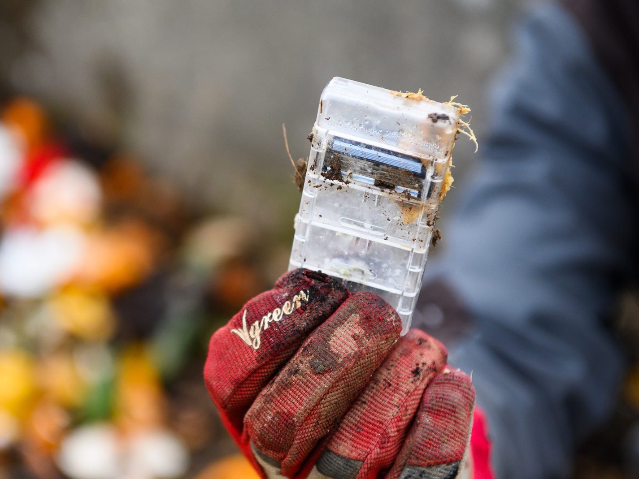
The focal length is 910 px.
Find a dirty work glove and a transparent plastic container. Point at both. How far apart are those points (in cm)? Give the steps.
Dirty work glove: pixel (349, 414), depth ≈ 30.4 cm
Transparent plastic container: pixel (374, 189), depth ≈ 30.7 cm
Difference across the image ≈ 7.6 cm
Depth difference = 30.7 - 30.4 = 0.3 cm
Distance = √(difference across the image² + depth difference²) = √(7.6² + 0.3²) = 7.6 cm
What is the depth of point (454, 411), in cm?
29.9
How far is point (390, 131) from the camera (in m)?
0.299
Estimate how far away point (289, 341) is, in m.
0.302
